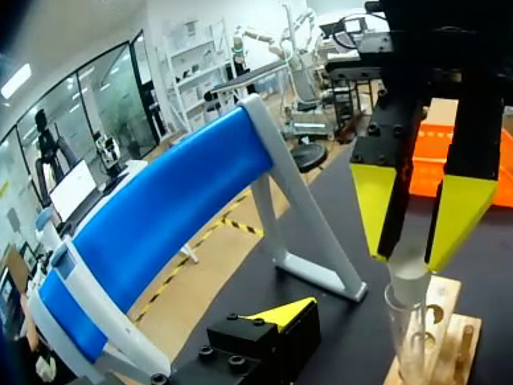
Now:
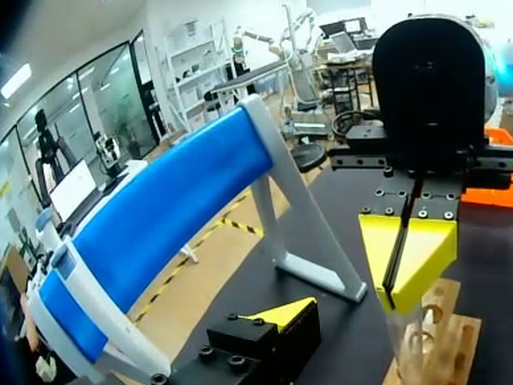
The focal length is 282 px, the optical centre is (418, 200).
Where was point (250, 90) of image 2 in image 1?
[250, 90]
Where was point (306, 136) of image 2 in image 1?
[306, 136]
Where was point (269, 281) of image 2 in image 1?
[269, 281]
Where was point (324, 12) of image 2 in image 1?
[324, 12]
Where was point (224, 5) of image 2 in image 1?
[223, 6]
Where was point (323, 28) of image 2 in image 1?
[323, 28]
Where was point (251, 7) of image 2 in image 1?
[251, 7]
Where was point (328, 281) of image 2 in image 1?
[328, 280]
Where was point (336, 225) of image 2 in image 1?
[336, 225]
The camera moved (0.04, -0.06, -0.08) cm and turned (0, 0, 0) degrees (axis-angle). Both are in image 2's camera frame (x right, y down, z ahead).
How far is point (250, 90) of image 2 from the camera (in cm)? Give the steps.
Match in image 1: (250, 90)
Lens distortion: too large to triangulate
Estimated depth ≈ 408.7 cm
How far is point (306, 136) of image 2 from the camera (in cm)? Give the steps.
Match in image 1: (306, 136)
Lens distortion: too large to triangulate
Estimated depth ≈ 257.6 cm
